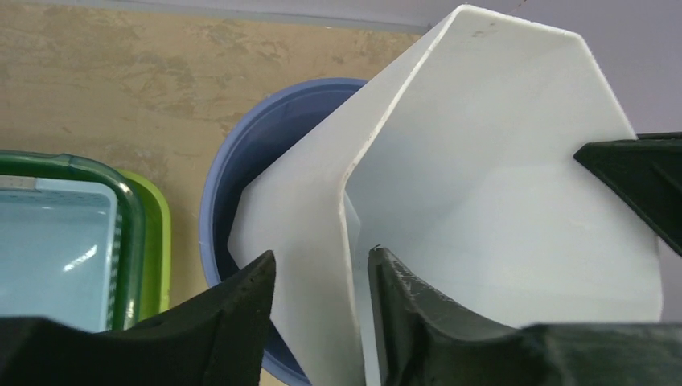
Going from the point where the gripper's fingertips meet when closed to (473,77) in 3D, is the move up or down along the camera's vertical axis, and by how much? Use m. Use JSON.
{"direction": "up", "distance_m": 0.091}

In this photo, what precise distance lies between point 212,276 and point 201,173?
1.051 ft

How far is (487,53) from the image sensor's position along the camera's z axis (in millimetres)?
170

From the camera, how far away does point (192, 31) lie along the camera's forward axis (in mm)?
545

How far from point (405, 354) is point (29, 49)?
62.1 centimetres

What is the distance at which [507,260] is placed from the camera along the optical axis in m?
0.257

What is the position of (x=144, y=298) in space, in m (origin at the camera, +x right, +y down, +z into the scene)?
(-0.220, 0.112, 0.373)

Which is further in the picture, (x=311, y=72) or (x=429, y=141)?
(x=311, y=72)

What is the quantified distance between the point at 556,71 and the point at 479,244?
13.8 centimetres

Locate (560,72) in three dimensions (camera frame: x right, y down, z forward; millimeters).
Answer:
(114, -66, 182)

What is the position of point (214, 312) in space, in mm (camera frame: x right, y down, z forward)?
(-30, 27, 79)

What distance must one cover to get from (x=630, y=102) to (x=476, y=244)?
0.545 metres

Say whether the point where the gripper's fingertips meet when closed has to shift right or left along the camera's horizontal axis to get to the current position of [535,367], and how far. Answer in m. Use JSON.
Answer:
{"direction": "right", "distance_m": 0.025}

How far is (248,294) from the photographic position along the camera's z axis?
9.7 centimetres

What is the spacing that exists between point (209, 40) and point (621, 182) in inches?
22.56

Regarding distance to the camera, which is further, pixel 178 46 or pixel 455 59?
pixel 178 46

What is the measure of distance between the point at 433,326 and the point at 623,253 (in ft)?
0.691

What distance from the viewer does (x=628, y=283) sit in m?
0.209

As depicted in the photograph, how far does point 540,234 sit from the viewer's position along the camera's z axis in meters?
0.242

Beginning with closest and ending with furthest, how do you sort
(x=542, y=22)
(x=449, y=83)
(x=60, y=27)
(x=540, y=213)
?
(x=449, y=83), (x=540, y=213), (x=60, y=27), (x=542, y=22)

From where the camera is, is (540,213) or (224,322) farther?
(540,213)

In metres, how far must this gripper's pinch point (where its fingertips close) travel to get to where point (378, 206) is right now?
0.186

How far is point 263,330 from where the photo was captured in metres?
0.112

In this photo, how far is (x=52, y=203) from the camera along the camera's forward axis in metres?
0.376

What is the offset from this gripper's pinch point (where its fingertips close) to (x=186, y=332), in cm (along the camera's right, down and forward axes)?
(-2.2, 0.0, -8.5)

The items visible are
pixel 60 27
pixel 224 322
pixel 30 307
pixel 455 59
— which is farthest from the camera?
pixel 60 27

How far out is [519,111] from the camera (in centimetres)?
21.3
